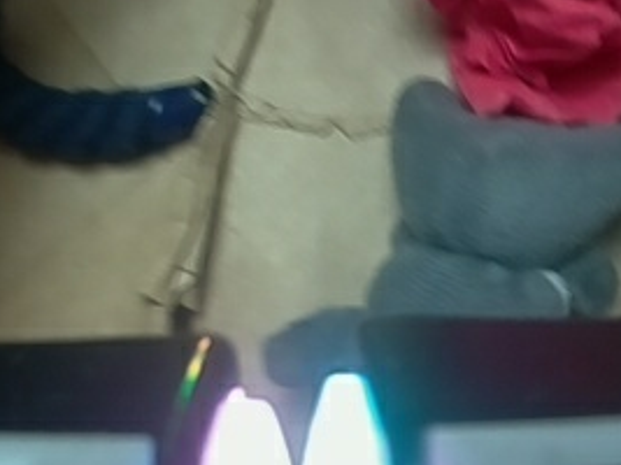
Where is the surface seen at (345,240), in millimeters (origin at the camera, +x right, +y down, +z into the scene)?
(8, 2, 189)

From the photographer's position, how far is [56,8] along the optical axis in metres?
0.200

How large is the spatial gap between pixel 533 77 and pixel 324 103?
0.053 meters

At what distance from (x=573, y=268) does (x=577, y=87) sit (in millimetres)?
38

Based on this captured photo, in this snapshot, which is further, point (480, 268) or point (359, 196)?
point (359, 196)

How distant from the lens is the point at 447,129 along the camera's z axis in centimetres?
16.4

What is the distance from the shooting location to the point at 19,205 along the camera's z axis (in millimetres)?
193

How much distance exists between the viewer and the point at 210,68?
0.194 metres

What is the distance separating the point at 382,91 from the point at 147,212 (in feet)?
0.217

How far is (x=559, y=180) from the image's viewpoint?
156 mm

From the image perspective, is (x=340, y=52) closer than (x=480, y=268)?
No

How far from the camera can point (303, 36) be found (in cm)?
19.6

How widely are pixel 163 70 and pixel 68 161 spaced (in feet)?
0.111

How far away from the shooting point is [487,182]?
0.513 feet

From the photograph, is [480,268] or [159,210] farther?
[159,210]

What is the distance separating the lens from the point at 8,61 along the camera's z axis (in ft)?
0.633

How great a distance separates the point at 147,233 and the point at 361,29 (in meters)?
0.075

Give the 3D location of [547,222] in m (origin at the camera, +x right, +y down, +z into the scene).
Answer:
(0.047, -0.002, 0.156)

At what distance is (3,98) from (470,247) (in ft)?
0.391

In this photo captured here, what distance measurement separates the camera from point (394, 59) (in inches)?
7.65

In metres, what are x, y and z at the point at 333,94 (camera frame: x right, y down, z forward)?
(0.006, -0.035, 0.194)
